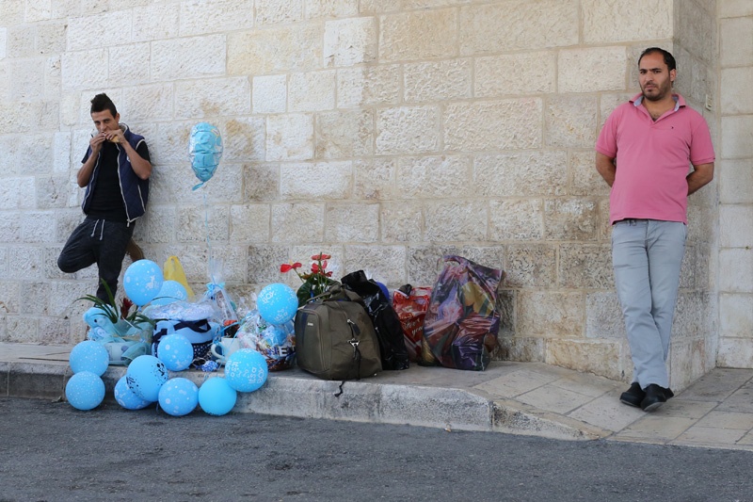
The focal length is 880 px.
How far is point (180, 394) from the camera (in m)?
5.45
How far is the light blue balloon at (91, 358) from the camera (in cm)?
594.1
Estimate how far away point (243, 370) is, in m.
5.42
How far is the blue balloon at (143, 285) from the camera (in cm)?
602.7
